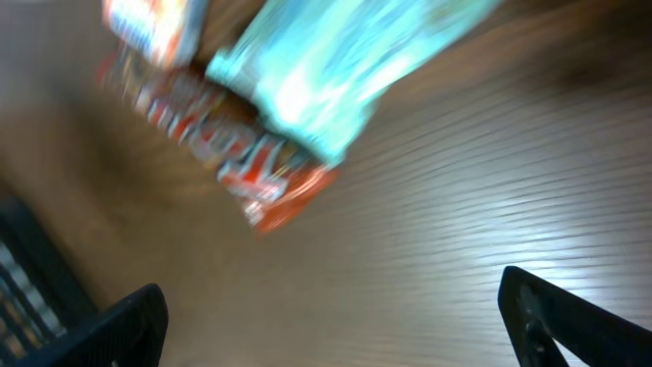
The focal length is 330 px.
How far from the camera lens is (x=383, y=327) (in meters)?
0.216

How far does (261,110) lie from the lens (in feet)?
0.617

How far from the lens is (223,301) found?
0.308m

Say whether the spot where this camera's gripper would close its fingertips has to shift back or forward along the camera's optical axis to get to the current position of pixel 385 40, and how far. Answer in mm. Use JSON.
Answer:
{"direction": "forward", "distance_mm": 24}

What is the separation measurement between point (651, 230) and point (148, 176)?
32.4 centimetres

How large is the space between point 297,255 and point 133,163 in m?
0.176

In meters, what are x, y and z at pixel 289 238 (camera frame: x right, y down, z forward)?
(-0.023, 0.038, 0.228)

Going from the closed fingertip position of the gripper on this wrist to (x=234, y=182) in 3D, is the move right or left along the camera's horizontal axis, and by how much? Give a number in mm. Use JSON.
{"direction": "left", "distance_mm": 45}

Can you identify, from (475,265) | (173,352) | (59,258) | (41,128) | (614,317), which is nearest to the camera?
(614,317)

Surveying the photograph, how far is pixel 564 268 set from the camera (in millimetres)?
146

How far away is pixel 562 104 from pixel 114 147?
1.081ft

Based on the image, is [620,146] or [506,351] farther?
[506,351]

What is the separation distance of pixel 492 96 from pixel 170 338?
0.444 m

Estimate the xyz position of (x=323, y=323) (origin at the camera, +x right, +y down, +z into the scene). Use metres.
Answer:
(0.000, 0.106, 0.246)

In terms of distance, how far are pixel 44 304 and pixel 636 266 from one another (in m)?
0.631

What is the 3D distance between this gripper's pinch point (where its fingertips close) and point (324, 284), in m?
0.139

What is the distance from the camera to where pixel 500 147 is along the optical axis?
0.140 metres

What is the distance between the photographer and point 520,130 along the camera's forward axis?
13.4cm

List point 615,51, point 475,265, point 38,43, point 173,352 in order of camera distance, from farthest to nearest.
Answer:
point 173,352 > point 38,43 > point 475,265 > point 615,51

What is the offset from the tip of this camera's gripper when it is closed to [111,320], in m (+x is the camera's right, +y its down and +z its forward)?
(-0.046, -0.004, -0.023)

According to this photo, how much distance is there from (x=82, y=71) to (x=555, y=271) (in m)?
0.359

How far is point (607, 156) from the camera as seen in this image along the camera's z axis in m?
0.123

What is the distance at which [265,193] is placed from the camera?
0.171 metres

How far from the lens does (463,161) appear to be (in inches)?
5.92

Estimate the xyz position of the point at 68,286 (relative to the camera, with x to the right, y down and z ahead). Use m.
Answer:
(-0.389, 0.161, 0.501)

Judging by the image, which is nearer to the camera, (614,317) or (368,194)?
(614,317)

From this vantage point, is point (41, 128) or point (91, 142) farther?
point (41, 128)
